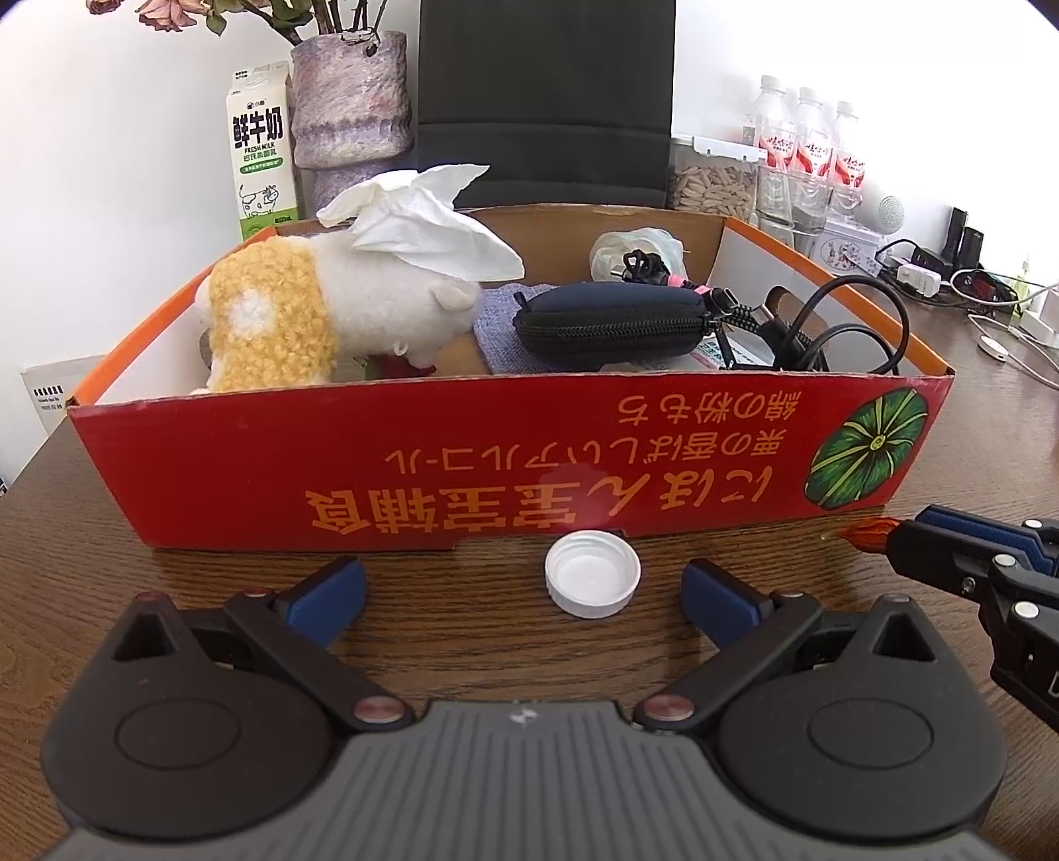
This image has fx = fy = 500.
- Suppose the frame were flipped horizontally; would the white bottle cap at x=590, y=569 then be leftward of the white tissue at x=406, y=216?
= yes
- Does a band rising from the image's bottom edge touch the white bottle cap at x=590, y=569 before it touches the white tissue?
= yes
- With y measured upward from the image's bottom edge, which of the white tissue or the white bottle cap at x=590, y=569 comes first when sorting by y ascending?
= the white bottle cap
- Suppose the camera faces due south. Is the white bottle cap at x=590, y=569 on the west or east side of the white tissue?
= west
